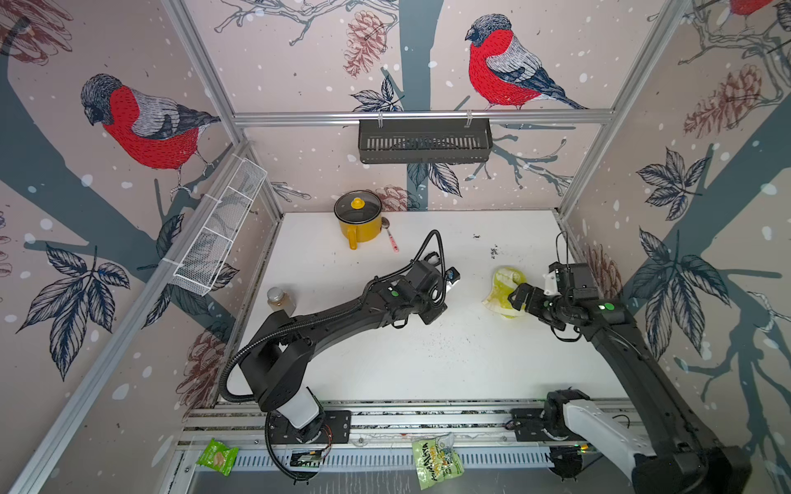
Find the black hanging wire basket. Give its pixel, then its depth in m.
(467, 140), 0.957 m
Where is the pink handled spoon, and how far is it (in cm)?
(385, 222), 118.7 cm
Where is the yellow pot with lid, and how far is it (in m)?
(357, 212), 1.087 m
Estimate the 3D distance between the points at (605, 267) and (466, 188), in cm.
55.7
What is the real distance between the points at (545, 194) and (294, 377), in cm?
113.2
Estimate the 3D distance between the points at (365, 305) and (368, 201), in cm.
63.2
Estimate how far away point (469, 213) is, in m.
1.249
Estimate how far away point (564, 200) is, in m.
1.215
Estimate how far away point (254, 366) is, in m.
0.460
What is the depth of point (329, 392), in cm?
81.1
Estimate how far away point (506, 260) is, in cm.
108.1
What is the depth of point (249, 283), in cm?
107.6
